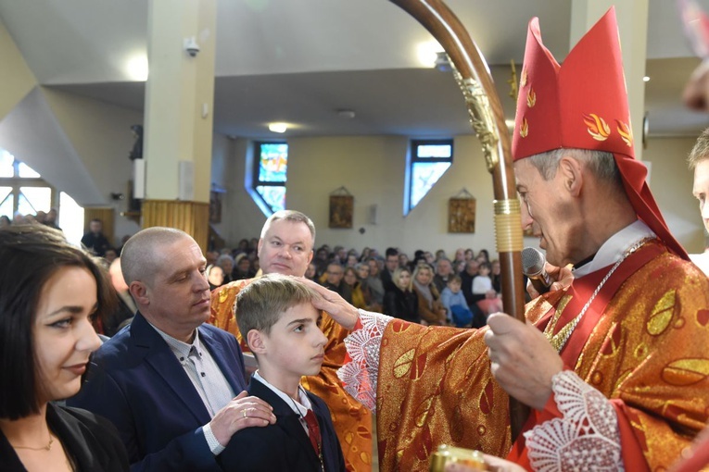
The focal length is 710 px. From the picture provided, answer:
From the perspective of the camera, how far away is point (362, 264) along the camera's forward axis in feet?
33.3

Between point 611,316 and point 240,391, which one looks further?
point 240,391

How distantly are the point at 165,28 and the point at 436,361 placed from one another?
281 inches

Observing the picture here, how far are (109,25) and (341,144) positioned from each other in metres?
7.69

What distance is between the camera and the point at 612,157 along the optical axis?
166 cm

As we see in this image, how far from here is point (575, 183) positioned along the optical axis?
164 centimetres

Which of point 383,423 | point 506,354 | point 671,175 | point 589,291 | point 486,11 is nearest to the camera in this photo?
point 506,354

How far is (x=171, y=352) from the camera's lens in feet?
7.44

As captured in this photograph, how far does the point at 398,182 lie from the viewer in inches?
682

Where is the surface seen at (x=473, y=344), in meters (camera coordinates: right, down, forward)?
(0.34, 0.31, 2.01)

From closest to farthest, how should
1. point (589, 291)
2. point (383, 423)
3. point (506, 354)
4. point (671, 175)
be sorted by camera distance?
point (506, 354)
point (589, 291)
point (383, 423)
point (671, 175)

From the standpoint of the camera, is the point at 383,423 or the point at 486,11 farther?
the point at 486,11

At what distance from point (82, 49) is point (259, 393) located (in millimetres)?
11104

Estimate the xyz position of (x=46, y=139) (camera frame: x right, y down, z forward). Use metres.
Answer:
(-5.79, -1.82, 13.37)

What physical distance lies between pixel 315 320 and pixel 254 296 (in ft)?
0.68

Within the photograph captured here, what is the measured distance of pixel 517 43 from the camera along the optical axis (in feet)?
30.2

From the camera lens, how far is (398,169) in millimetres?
17281

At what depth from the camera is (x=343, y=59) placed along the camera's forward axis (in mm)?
10523

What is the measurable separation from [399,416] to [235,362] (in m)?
0.76

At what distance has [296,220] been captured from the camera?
3.91 m

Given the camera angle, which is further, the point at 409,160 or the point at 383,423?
the point at 409,160

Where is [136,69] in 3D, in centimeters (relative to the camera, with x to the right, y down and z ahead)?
(-355, -272, 1159)

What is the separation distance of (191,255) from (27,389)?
117cm
